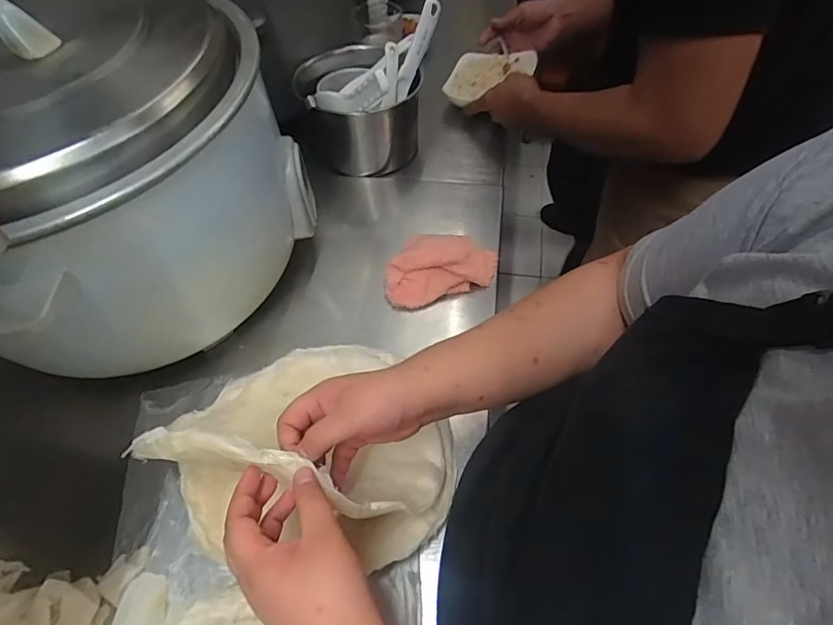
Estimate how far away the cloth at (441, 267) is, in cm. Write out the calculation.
Edge pixels: (384, 290), (496, 253)
True span ≈ 15.5 cm
Apparent span = √((496 - 384)² + (290 - 253)²) = 118 px
Focal length ≈ 470 px
Distance = focal length × true span / apparent span = 470 × 15.5 / 118 = 61.7 cm
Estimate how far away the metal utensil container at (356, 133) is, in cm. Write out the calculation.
Edge pixels: (357, 44), (357, 176)
True span ≈ 21.0 cm
Apparent span = 176 - 44 = 132 px
Distance = focal length × true span / apparent span = 470 × 21.0 / 132 = 74.8 cm
